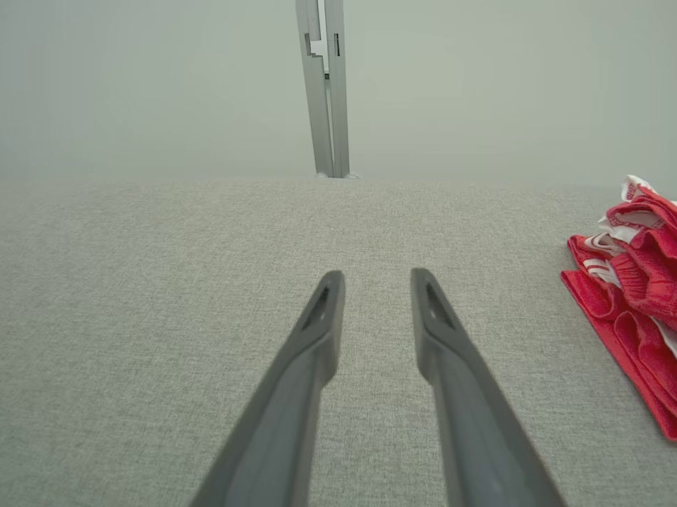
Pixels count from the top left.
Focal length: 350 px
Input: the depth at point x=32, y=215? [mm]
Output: 406 millimeters.
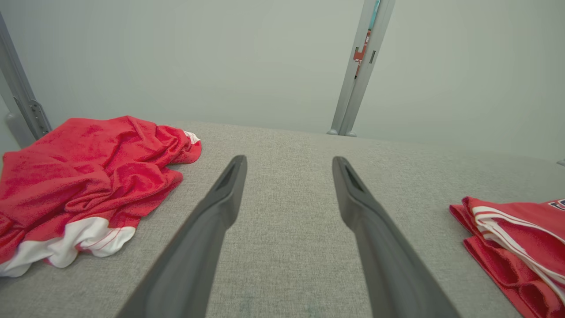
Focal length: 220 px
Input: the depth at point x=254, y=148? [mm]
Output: 333 millimeters.
